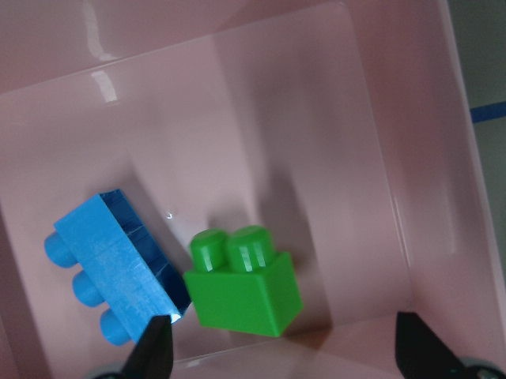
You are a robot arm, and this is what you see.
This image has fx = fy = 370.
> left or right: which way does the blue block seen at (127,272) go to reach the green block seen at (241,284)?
right
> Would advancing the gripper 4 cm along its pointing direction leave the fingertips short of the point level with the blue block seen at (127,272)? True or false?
true
